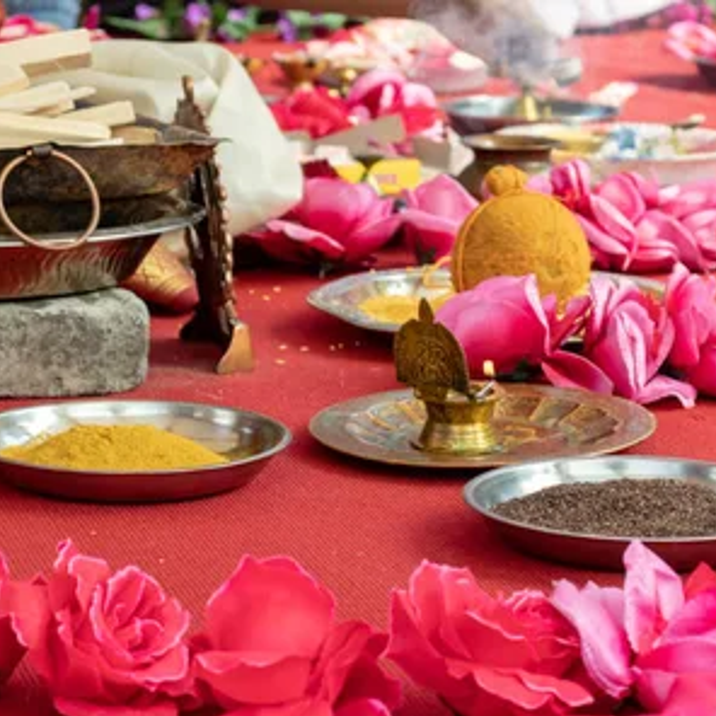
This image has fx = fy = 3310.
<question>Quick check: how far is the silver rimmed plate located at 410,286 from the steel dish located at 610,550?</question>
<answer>0.64 m.</answer>
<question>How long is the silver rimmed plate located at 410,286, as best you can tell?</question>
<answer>0.22 m.</answer>
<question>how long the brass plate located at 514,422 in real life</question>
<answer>0.18 m.</answer>
